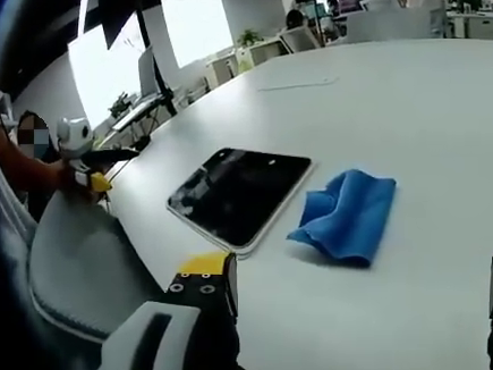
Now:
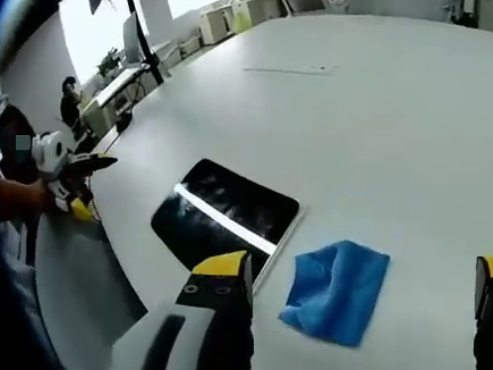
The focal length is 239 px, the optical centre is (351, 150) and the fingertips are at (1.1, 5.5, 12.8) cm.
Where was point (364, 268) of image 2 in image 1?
[371, 191]
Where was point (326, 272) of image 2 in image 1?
[335, 201]
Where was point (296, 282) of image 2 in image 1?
[306, 211]
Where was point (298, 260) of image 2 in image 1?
[309, 195]
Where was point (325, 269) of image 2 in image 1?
[334, 199]
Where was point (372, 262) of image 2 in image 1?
[379, 185]
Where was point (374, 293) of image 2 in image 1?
[383, 212]
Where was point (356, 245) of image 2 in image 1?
[363, 174]
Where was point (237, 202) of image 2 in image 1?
[253, 170]
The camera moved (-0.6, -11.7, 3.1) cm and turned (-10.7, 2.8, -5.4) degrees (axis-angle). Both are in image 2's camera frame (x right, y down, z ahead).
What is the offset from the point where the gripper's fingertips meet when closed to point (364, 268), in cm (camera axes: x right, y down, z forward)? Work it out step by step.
Match in image 1: (371, 191)
Lens distortion: too large to triangulate
Estimated depth ≈ 21.3 cm
Right of the camera ≈ 1.3 cm
Down from the camera ≈ 11.5 cm
Offset = (right, down, depth) - fingertips = (1.3, 11.5, 21.3) - (1.1, 5.5, 12.8) = (0.2, 6.0, 8.5) cm
Between the fingers? no
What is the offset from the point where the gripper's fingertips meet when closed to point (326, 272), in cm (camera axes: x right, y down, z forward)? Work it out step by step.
Match in image 1: (335, 201)
Lens distortion: too large to triangulate
Estimated depth ≈ 21.3 cm
Right of the camera ≈ -2.4 cm
Down from the camera ≈ 12.1 cm
Offset = (right, down, depth) - fingertips = (-2.4, 12.1, 21.3) - (1.1, 5.5, 12.8) = (-3.5, 6.6, 8.5) cm
Between the fingers? no
